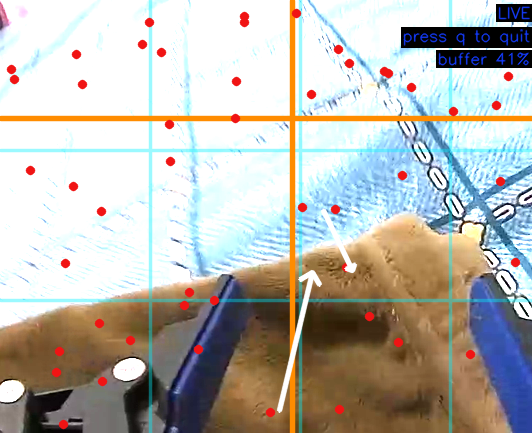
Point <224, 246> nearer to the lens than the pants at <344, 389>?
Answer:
No.
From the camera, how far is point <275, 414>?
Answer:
12.9 centimeters.
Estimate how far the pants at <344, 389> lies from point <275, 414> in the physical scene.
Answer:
2.3 centimeters.
